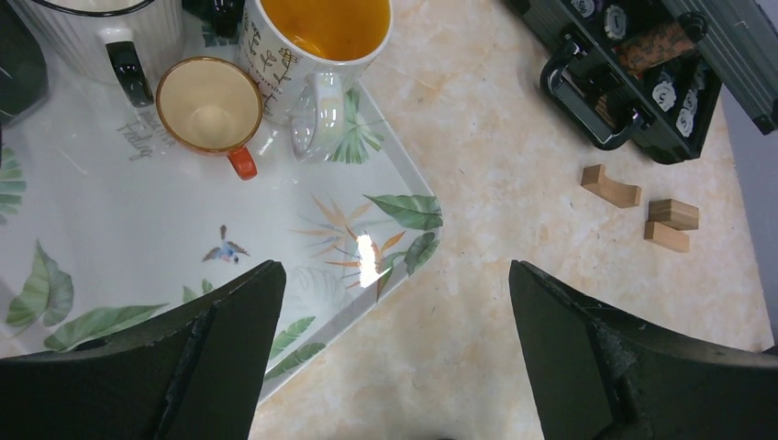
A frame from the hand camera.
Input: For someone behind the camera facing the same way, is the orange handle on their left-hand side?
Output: yes
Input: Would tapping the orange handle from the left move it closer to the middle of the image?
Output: yes
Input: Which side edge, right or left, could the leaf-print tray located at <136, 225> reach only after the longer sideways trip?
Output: right
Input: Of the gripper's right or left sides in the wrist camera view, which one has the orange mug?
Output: left
